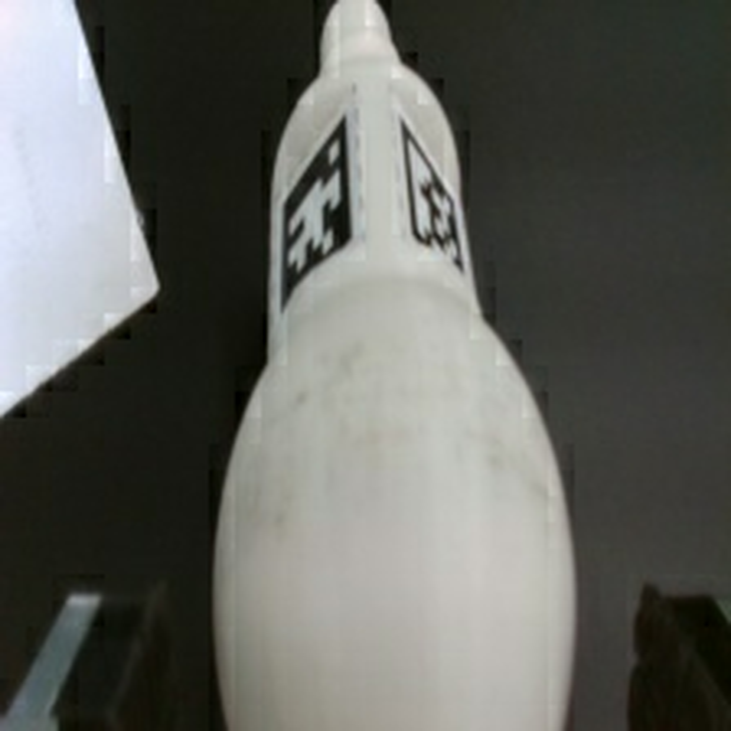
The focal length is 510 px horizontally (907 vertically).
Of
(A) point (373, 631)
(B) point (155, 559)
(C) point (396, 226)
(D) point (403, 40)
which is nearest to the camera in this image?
(A) point (373, 631)

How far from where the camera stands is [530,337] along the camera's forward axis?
14.6 cm

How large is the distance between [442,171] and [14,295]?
11.4 cm

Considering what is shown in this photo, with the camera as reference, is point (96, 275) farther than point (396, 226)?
Yes

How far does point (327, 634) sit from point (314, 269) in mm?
44

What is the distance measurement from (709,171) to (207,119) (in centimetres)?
16.2

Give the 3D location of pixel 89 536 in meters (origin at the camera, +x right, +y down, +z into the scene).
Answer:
(-0.066, 0.023, 0.121)

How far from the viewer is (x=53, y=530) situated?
0.398 ft

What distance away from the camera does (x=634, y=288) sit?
0.153 m

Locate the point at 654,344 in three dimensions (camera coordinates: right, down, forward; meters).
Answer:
(0.081, -0.002, 0.148)

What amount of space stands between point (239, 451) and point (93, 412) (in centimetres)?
7.0

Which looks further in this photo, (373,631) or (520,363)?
(520,363)

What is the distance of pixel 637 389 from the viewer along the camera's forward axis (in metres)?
0.144

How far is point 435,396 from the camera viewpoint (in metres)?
0.071

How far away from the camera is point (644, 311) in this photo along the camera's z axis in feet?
0.496

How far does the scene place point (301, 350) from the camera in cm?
8.0

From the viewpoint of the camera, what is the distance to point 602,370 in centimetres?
14.5

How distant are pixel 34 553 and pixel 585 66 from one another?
18.2 cm

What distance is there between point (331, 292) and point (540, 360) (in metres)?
0.078

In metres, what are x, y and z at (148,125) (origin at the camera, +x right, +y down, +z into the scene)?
(-0.068, -0.040, 0.158)

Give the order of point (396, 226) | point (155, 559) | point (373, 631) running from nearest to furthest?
point (373, 631) < point (396, 226) < point (155, 559)

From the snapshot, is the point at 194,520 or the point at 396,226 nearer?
the point at 396,226

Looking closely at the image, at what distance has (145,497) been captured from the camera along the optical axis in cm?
12.5
